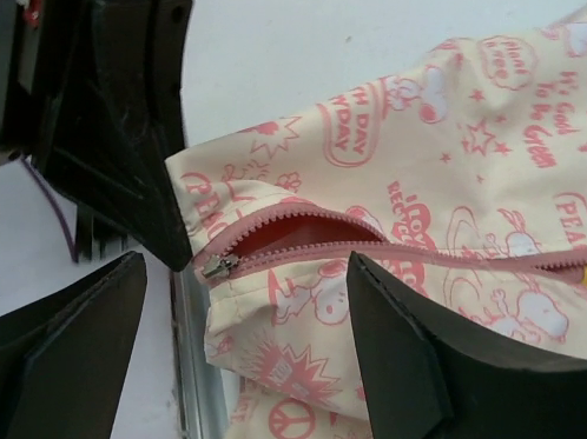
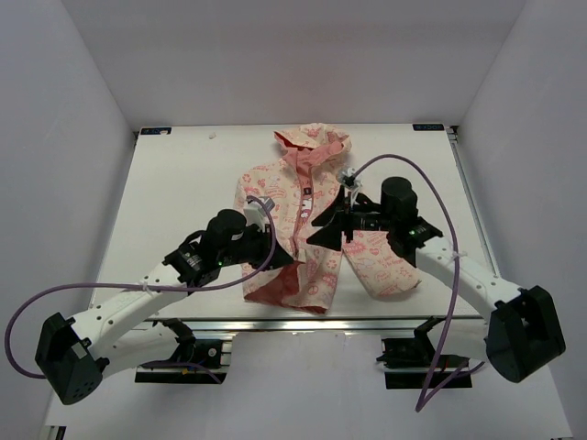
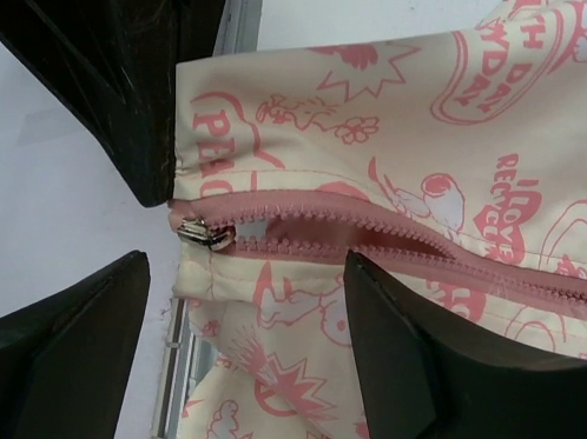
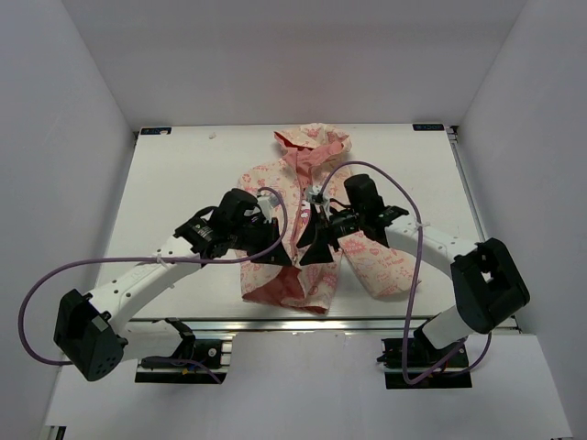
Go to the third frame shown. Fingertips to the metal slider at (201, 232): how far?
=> 0.7 in
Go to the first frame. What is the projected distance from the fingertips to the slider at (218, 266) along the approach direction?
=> 1.1 in
